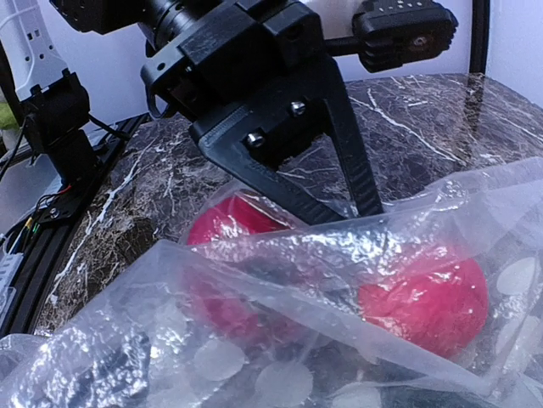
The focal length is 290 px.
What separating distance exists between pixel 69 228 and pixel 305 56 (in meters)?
0.32

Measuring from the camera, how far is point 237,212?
0.446ft

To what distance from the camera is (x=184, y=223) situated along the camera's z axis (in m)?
0.26

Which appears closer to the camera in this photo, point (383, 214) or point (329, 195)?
point (383, 214)

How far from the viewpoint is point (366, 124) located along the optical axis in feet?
1.11

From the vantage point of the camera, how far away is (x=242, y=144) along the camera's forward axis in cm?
11.1

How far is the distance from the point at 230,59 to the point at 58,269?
27.1 centimetres

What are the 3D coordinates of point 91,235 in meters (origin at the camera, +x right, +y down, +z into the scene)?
(-0.183, 0.033, 0.270)

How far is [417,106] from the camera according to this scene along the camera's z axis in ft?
1.18

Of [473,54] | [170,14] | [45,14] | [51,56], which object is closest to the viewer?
[170,14]

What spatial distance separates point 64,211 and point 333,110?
1.107 ft

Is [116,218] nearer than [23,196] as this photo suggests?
Yes

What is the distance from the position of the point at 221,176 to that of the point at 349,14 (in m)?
0.22

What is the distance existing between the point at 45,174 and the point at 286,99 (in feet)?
1.70

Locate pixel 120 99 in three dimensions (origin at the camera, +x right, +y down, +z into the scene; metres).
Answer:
(-0.292, -0.213, 0.516)

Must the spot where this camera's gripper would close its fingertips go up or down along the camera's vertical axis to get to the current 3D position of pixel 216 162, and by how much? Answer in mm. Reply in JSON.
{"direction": "up", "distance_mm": 68}

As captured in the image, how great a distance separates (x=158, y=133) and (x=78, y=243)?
0.757 feet

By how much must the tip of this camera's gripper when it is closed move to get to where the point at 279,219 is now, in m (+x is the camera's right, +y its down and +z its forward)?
(0.007, -0.045, 0.039)

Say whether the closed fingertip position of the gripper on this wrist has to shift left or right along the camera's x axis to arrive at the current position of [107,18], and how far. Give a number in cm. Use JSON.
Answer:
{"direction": "left", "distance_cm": 10.2}

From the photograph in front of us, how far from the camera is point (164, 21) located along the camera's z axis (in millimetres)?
133

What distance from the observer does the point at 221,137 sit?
112 mm

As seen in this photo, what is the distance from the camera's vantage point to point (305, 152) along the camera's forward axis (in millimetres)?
309

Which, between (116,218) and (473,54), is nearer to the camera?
(116,218)

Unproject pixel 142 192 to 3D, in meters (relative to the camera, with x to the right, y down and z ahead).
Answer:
(-0.137, -0.014, 0.311)

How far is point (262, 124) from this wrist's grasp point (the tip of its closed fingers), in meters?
0.09

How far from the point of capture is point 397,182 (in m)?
0.25

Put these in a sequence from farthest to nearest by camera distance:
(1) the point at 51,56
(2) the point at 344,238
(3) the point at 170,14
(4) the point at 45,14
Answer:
(4) the point at 45,14 → (1) the point at 51,56 → (3) the point at 170,14 → (2) the point at 344,238
